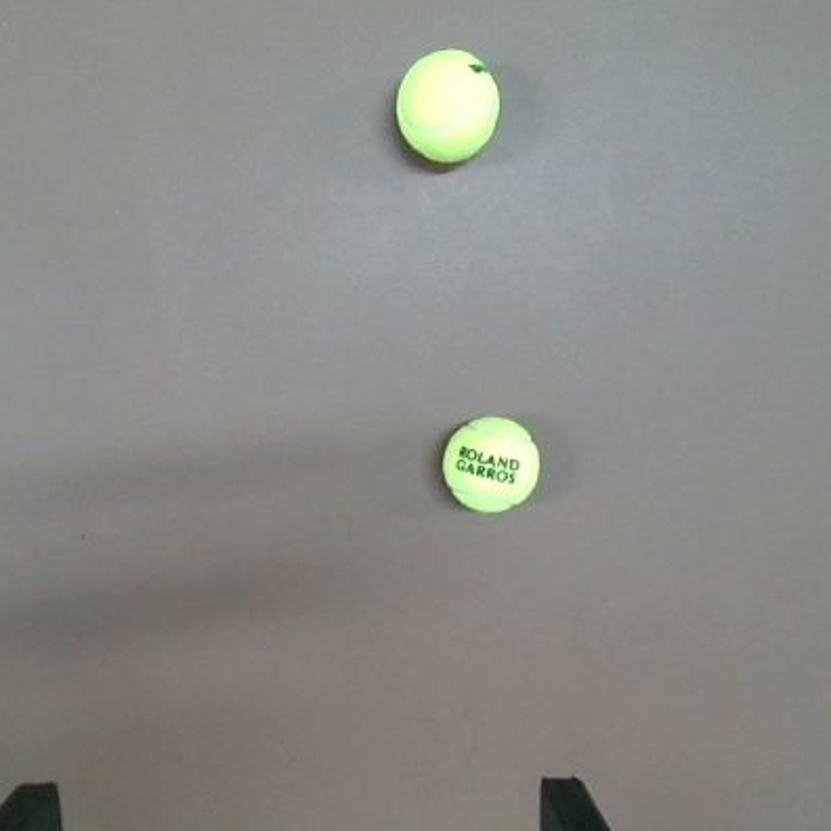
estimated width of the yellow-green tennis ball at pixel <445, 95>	6.5 centimetres
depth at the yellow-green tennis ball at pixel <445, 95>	51.6 centimetres
